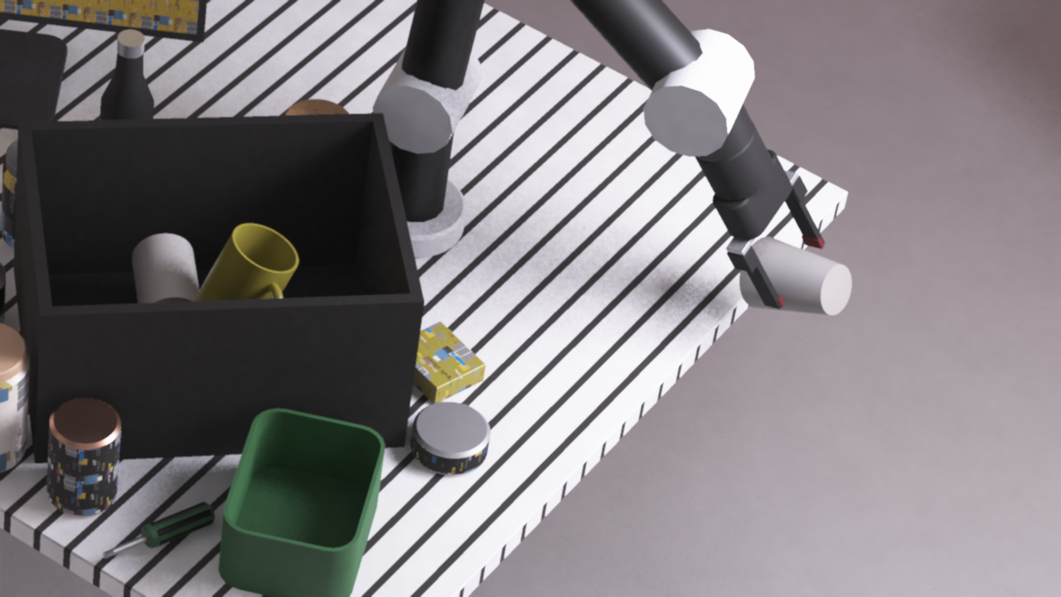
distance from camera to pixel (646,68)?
389 cm

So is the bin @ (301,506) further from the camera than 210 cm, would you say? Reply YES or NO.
YES

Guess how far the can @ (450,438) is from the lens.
397 cm

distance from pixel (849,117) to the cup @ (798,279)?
139 cm

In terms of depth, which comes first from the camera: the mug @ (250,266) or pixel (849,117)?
The mug @ (250,266)

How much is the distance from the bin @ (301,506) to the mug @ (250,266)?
26 cm

